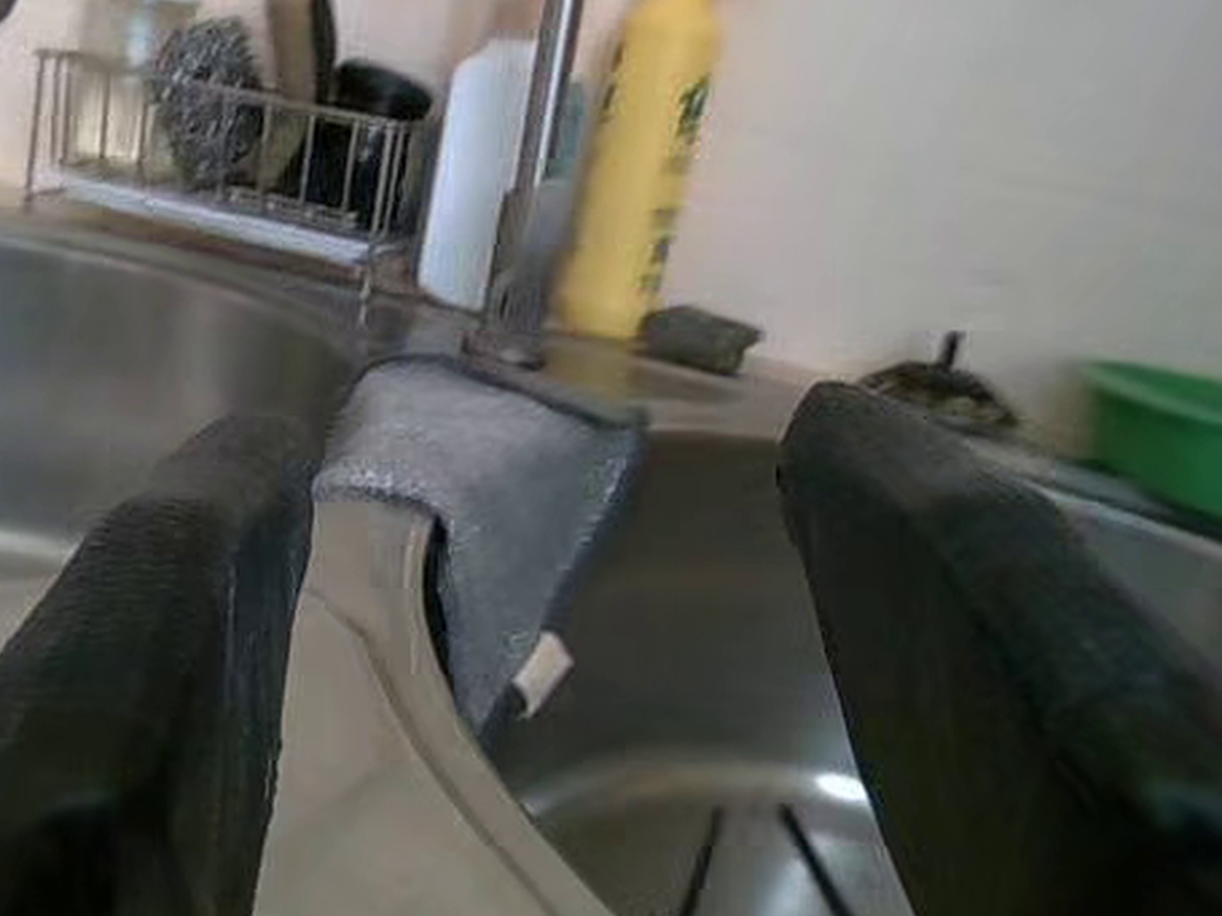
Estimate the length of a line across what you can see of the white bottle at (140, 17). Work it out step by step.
True span ≈ 5.7 cm
Edge pixels: (86, 13), (188, 21)
Apparent span = √((188 - 86)² + (21 - 13)²) = 102 px
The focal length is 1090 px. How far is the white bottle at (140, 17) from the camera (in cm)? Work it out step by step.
Distance = focal length · true span / apparent span = 1090 · 5.7 / 102 = 60.9 cm
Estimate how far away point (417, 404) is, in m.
0.387
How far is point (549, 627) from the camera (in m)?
0.411
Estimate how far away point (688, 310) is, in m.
0.559
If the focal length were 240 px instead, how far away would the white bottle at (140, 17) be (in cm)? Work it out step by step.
Distance = focal length · true span / apparent span = 240 · 5.7 / 102 = 13.4 cm
